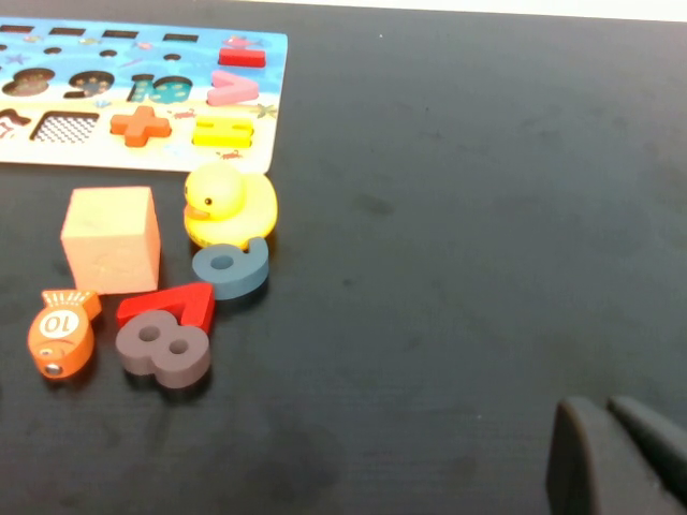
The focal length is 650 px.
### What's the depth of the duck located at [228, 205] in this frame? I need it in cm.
roughly 28.4 centimeters

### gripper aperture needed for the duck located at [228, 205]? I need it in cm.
roughly 4.1 centimeters

